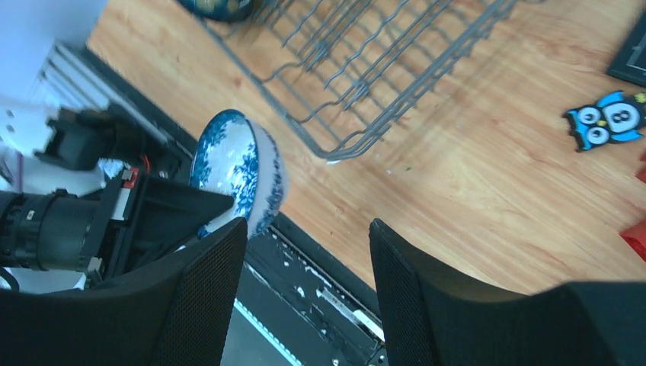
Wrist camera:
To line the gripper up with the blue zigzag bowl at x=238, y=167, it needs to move 7.4 centimetres left.
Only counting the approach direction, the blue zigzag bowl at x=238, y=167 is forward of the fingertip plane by 13.5 centimetres.
